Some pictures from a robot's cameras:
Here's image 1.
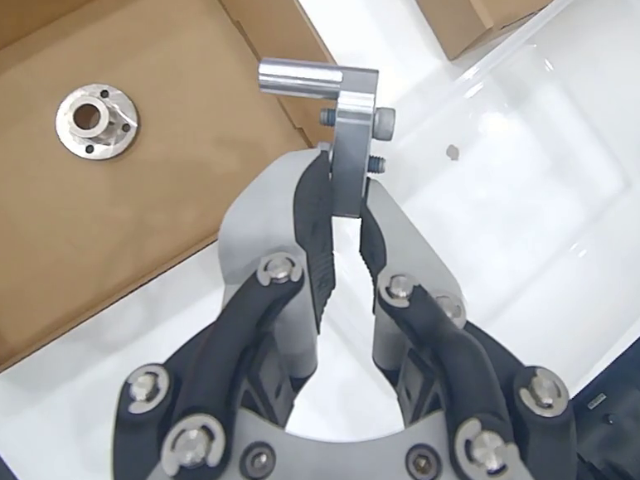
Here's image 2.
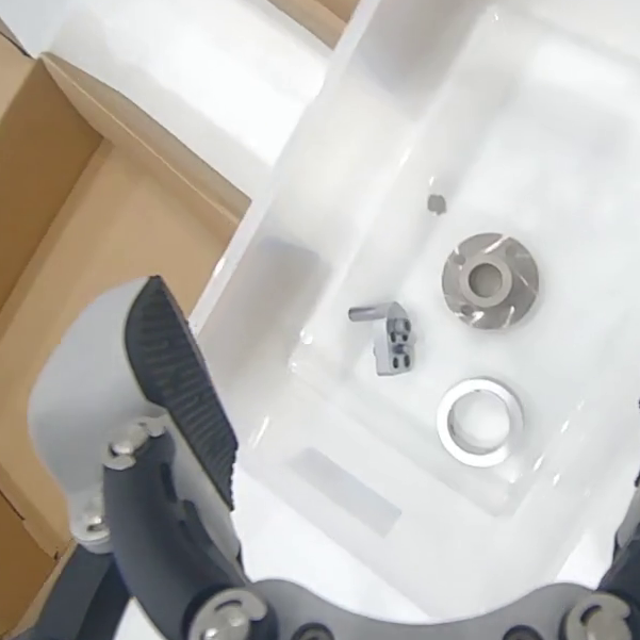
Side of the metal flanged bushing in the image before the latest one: left.
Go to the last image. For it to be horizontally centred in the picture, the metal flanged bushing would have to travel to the left.
